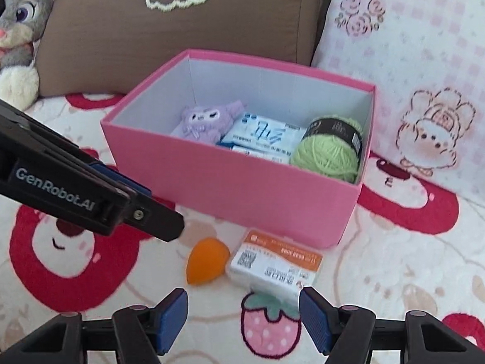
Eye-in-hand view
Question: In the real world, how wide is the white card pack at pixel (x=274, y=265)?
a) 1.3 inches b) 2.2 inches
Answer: b

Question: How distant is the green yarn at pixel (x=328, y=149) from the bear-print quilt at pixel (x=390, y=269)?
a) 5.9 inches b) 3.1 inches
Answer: a

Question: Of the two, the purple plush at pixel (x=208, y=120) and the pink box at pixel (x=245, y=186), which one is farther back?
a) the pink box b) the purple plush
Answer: b

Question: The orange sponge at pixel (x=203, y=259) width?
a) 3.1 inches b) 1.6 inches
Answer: b

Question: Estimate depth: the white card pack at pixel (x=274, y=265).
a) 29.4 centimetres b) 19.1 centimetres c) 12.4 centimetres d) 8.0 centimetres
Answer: a

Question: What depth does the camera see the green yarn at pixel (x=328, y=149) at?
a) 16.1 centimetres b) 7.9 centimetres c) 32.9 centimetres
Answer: c

